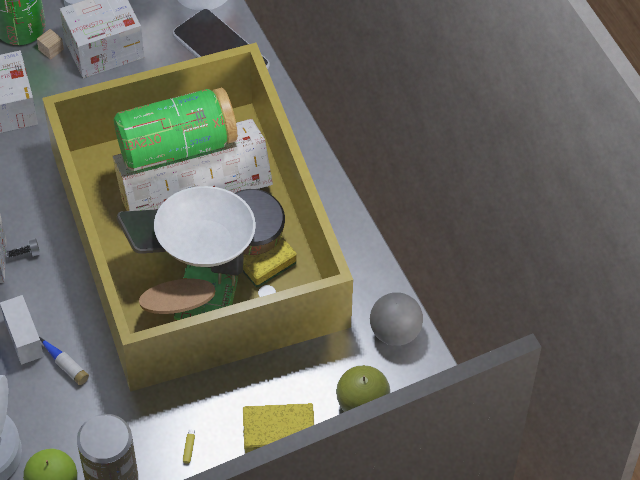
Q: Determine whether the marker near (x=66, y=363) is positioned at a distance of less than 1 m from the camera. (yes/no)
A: No.
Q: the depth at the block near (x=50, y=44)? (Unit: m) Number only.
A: 2.74
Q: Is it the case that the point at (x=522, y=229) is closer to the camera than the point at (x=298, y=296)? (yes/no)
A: No.
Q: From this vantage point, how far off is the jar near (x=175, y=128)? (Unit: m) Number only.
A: 2.50
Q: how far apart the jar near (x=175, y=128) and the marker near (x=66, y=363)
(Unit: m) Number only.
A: 0.33
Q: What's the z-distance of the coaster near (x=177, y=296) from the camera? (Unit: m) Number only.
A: 2.48
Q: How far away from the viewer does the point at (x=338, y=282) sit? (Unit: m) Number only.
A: 2.42
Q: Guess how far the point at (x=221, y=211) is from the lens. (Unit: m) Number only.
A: 2.52
